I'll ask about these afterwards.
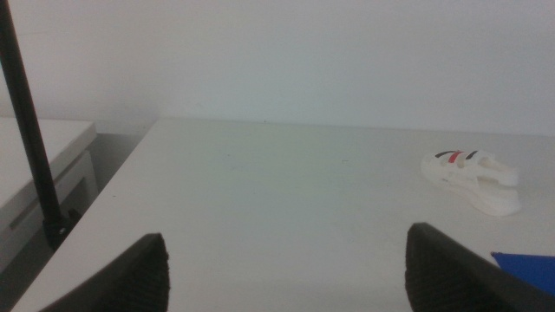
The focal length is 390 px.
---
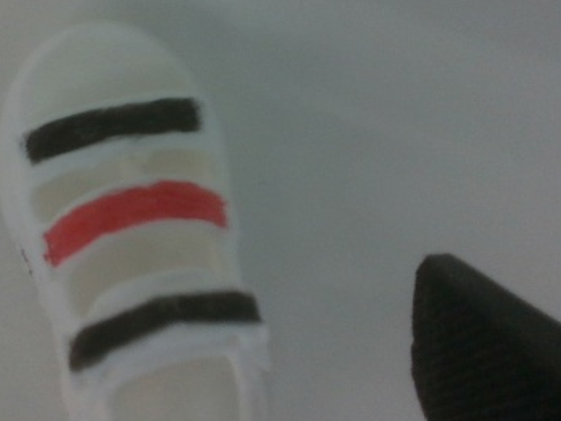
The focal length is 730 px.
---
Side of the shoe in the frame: left.
